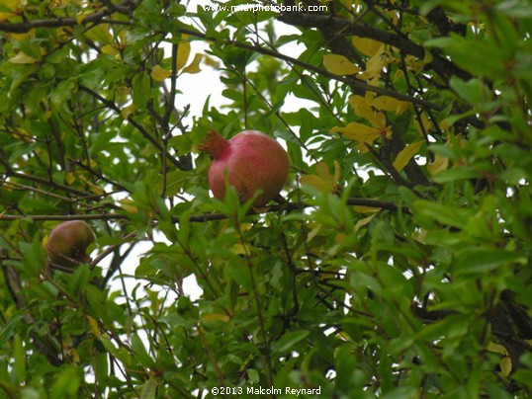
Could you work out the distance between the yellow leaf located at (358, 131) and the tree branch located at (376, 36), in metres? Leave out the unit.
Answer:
0.13
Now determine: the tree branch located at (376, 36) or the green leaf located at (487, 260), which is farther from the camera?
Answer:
tree branch
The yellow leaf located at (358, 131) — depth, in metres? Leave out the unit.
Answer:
1.46
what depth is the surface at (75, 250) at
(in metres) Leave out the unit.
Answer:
1.76
